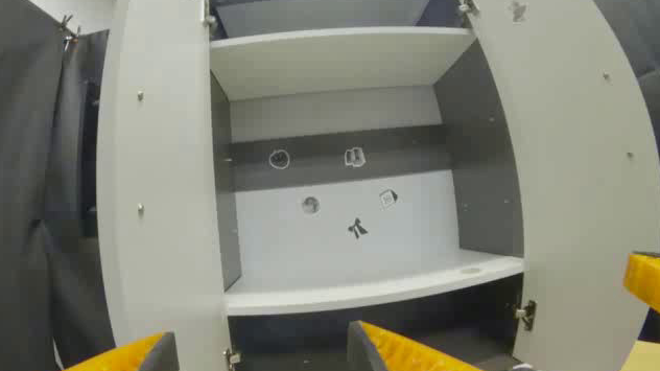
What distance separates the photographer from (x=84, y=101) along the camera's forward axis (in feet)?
1.57

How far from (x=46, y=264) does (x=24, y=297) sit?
9.1 centimetres

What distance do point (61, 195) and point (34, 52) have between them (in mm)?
387

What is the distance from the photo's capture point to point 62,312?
1.281ft

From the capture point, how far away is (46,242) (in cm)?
40.6

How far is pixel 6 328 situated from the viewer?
1.083 ft

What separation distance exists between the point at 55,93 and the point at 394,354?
27.80 inches

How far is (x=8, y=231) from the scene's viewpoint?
1.236 feet

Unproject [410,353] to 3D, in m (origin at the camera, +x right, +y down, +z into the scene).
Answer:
(0.032, 0.068, 0.105)

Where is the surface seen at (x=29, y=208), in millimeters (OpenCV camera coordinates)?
(-506, 56, 401)

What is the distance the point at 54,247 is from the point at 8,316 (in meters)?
0.20

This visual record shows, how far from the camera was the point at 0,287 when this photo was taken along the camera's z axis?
0.34 metres

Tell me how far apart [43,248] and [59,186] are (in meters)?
0.13

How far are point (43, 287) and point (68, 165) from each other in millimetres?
253

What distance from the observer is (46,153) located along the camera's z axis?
0.44m

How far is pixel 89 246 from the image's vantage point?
43.4 centimetres

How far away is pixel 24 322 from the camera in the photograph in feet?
1.15

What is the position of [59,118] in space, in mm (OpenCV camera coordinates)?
(-494, -137, 457)
